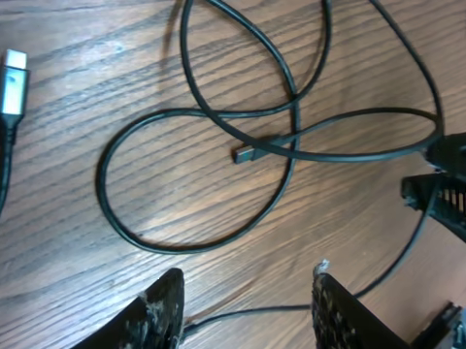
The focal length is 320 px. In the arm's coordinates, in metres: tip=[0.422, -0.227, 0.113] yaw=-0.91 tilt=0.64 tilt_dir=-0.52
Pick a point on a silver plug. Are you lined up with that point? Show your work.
Silver plug: pixel (13, 82)
Where the gripper would land if lowered straight down: (140, 192)
Offset right in the image ≈ -0.055 m
Offset up in the image ≈ 0.062 m
Image right, in the arm's axes = (cos(yaw), sin(yaw)) = (cos(-0.91), sin(-0.91)) = (0.614, -0.790)
Image up, in the arm's axes = (-sin(yaw), cos(yaw)) = (0.790, 0.614)
Move = offset right * image right + offset up * image up = -0.055 * (0.614, -0.790) + 0.062 * (0.790, 0.614) = (0.015, 0.082) m
New position = tip + move = (0.422, -0.227) + (0.015, 0.082) = (0.437, -0.145) m
Distance to move = sqrt(0.015^2 + 0.082^2) = 0.083 m
Lined up (within 0.02 m)? 0.083 >= 0.02, so no
